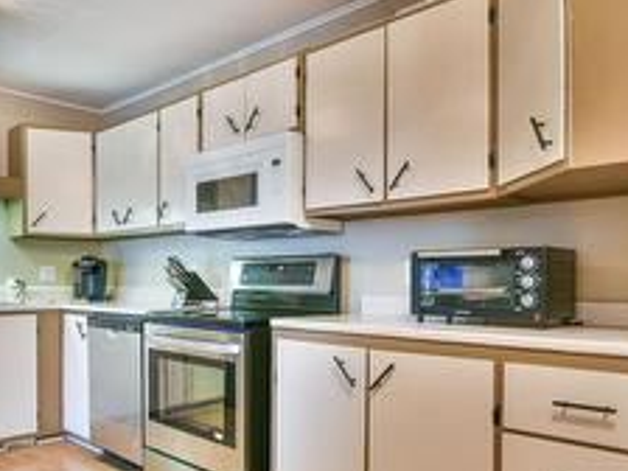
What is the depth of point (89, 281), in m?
4.148
